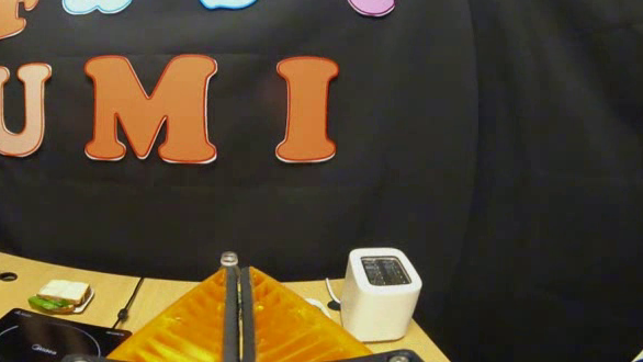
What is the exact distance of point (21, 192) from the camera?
2.245 feet

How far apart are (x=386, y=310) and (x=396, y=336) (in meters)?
0.08

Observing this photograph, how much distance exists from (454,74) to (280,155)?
0.59 m

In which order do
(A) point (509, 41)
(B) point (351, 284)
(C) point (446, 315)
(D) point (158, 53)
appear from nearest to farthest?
(B) point (351, 284)
(D) point (158, 53)
(A) point (509, 41)
(C) point (446, 315)

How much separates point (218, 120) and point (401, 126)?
489 mm

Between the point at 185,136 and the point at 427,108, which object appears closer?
the point at 185,136

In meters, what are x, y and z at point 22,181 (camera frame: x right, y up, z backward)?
(-0.772, -0.045, -0.679)

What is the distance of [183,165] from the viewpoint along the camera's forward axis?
81.7 cm

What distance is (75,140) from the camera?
71.1 centimetres

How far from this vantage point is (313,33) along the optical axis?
84.7 centimetres

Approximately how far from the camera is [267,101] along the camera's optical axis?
847 millimetres

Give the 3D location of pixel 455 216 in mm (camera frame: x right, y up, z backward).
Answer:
(409, -135, -1005)

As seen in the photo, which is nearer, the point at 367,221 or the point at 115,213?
the point at 115,213

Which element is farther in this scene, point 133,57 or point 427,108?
point 427,108

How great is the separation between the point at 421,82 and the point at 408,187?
33.0cm

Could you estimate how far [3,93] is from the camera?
1.974ft

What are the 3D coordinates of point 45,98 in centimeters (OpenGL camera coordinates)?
(-68.6, 21.2, -65.3)

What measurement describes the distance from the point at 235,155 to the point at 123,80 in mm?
356

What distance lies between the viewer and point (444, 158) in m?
0.98

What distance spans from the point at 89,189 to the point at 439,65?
3.441ft

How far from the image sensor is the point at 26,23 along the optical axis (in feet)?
1.94

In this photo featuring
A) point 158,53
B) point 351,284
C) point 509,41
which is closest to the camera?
point 351,284

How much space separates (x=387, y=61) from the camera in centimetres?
90.7
